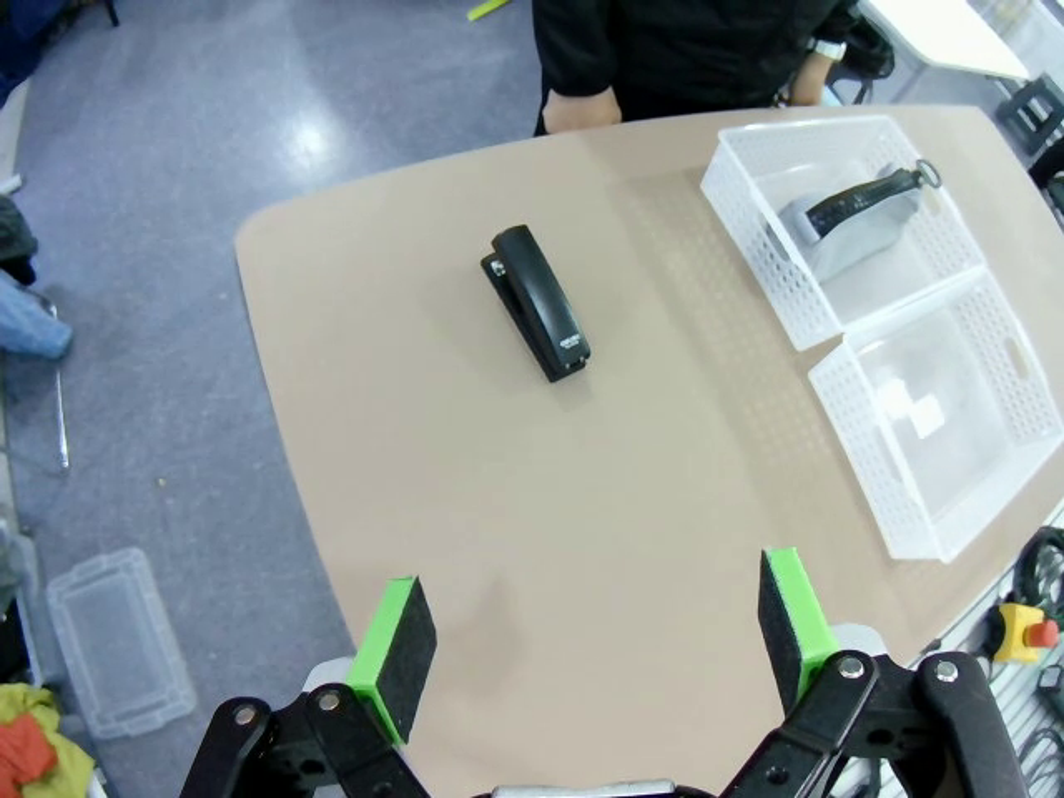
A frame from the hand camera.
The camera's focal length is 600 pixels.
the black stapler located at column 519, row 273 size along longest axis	11.8 cm
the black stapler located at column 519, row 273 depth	43.6 cm
